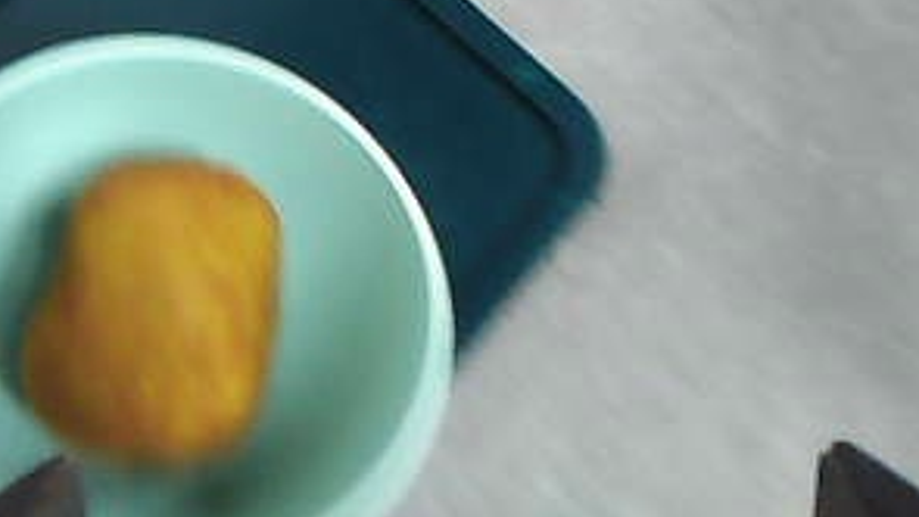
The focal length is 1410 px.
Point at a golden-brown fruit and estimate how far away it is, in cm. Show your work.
Position in the image: (154, 322)
Edges: (123, 462), (190, 161)
Size in pixels = sqrt((190 - 123)**2 + (462 - 161)**2) = 308 px
Real size ~ 6.8 cm
Distance = focal length * real size / size in pixels = 1410 * 6.8 / 308 = 31.1 cm
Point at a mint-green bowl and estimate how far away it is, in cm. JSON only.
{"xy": [325, 459], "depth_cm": 31.6}
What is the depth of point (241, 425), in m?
0.316
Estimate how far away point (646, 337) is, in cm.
39.5
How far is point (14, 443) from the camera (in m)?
0.320
